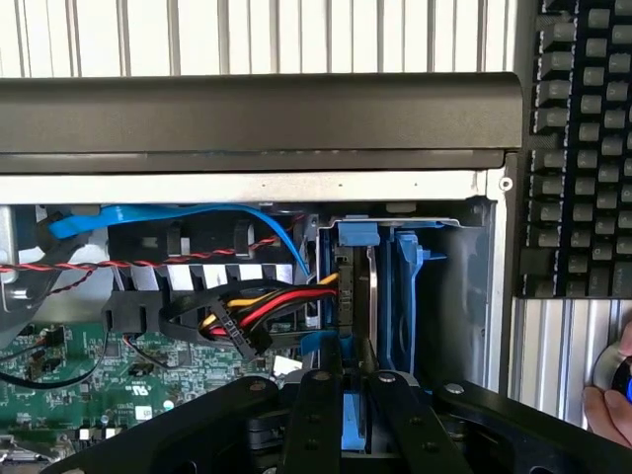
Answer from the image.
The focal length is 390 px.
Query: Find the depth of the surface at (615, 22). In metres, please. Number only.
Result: 0.268
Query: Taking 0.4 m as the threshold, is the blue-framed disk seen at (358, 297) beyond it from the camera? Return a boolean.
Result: False
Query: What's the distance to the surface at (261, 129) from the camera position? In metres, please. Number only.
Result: 0.142
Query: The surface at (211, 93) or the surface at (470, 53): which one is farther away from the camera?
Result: surface at (470, 53)
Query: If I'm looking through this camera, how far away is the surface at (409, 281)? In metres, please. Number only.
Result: 0.188
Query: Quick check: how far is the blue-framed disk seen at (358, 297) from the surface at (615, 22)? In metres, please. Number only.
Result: 0.278
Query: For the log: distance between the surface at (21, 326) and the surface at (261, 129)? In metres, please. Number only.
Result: 0.219
